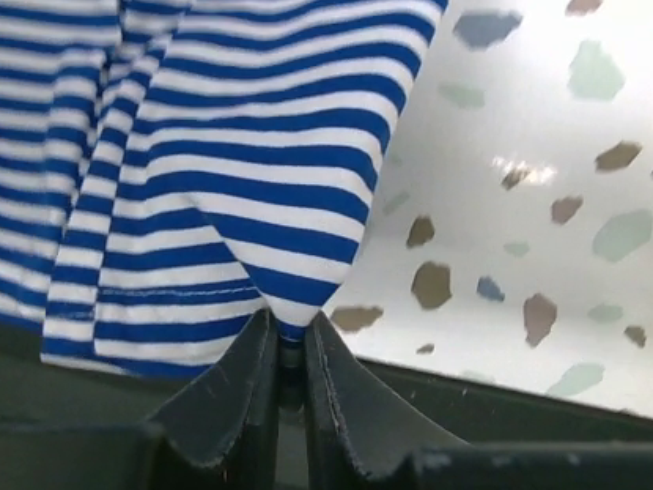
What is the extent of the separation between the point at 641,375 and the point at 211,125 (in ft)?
0.598

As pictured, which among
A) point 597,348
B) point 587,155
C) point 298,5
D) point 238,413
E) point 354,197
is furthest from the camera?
point 597,348

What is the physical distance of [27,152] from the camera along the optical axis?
183 mm

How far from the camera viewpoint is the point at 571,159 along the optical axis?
208mm

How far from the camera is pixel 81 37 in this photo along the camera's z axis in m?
0.185

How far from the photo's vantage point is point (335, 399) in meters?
0.092

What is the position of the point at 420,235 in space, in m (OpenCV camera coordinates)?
(0.033, -0.003, 0.220)

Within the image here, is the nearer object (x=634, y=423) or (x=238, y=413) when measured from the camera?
(x=238, y=413)

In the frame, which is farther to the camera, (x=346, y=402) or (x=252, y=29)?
(x=252, y=29)

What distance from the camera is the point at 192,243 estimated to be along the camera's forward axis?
152 millimetres

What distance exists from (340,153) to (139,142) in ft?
0.196

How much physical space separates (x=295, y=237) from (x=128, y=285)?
0.047m

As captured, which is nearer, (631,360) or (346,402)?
(346,402)

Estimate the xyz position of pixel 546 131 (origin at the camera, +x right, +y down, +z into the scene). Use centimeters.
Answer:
(7.1, -3.7, 20.5)

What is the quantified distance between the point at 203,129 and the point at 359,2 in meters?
0.054

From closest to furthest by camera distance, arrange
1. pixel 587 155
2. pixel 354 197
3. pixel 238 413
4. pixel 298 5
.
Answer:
pixel 238 413
pixel 354 197
pixel 298 5
pixel 587 155

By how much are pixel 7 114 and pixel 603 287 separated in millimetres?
207

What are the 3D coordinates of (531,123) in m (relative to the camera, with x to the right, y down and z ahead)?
(0.066, -0.039, 0.204)

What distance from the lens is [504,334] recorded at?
9.13 inches

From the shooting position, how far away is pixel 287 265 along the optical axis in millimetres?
142

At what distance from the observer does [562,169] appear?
0.686 feet

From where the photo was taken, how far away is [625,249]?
0.713 feet
